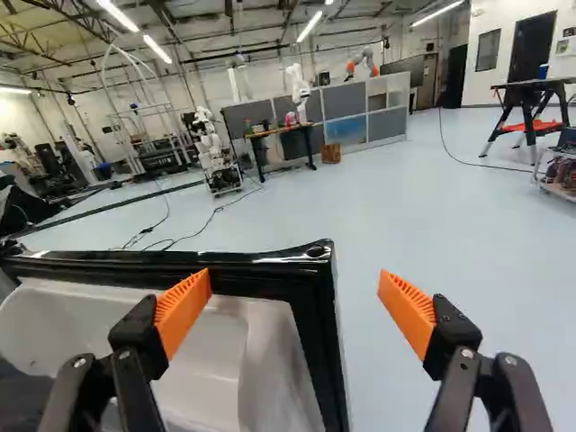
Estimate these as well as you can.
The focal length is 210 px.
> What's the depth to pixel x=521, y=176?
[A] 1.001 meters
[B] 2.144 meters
B
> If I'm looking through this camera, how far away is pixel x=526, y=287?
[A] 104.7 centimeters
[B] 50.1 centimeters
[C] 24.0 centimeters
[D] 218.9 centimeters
A
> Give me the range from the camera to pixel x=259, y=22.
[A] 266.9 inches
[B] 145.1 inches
A
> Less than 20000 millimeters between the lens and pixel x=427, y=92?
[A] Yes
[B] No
A
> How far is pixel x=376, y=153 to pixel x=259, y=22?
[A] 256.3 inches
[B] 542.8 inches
A
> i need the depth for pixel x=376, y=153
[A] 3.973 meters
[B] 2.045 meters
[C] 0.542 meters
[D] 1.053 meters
A
